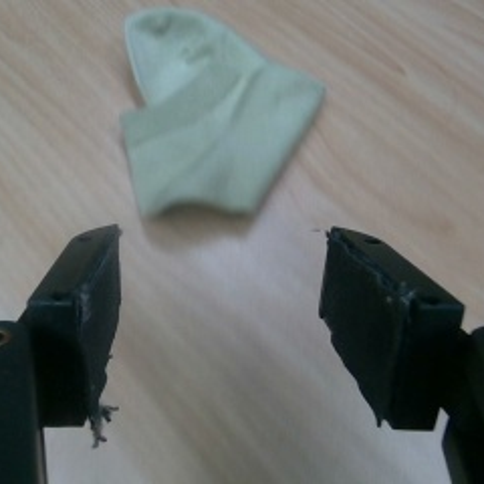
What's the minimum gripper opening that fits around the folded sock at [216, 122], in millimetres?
94
